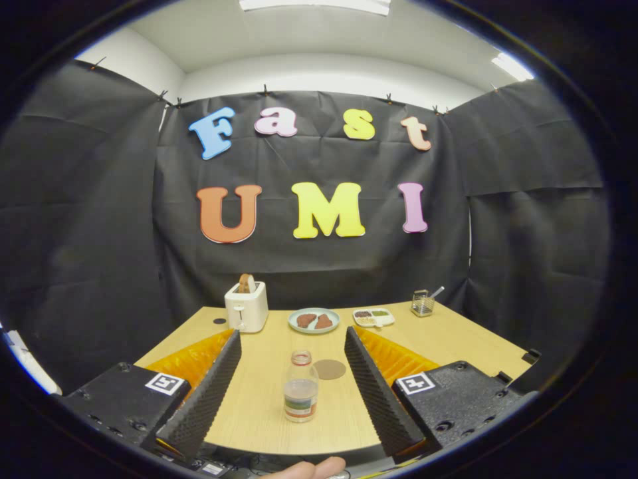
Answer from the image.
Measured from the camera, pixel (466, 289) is 110 cm away.
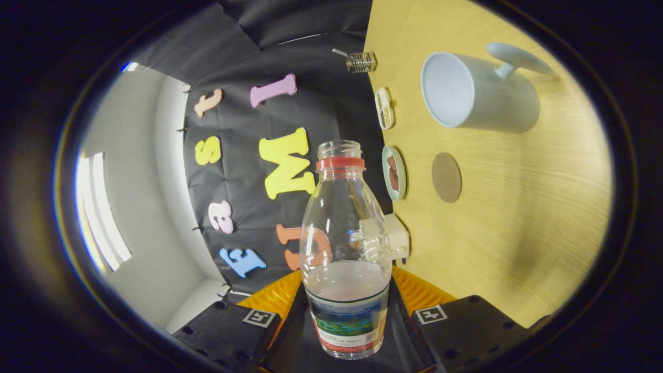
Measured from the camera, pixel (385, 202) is 80 cm away.
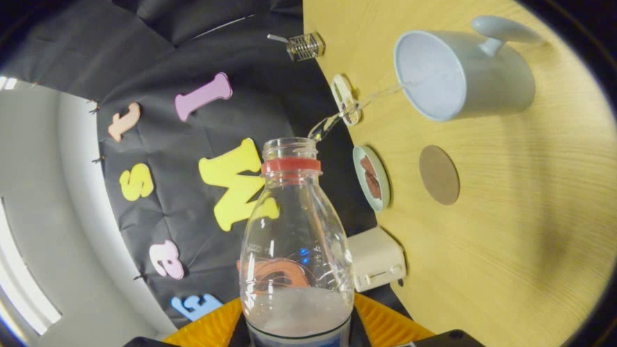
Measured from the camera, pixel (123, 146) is 94 cm away.
